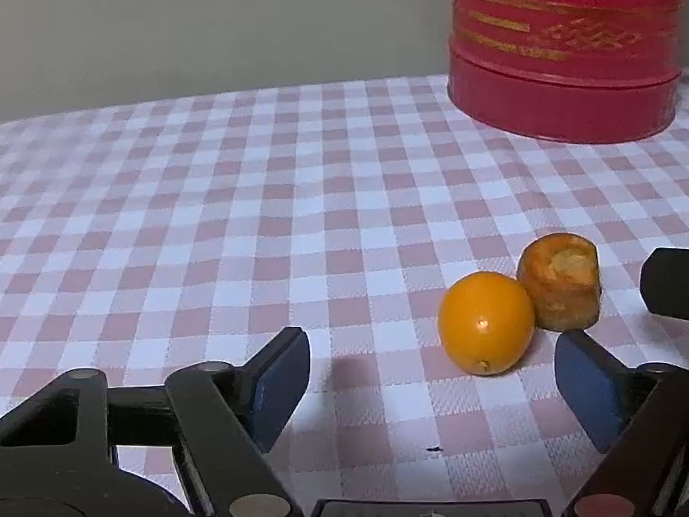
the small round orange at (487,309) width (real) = 1 inch
